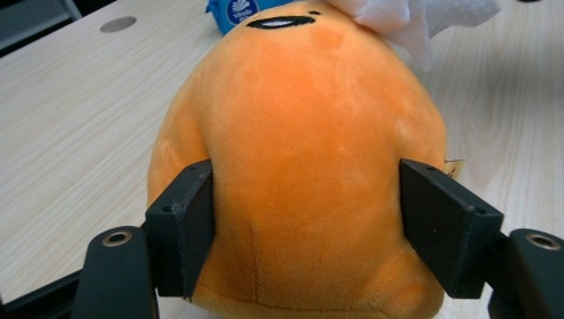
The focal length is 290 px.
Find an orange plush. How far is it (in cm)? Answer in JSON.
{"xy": [303, 109], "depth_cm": 7.8}
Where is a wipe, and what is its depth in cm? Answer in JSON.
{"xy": [407, 21], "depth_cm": 11.2}
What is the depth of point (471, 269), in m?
0.065
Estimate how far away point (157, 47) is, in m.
0.336
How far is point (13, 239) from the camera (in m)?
0.181
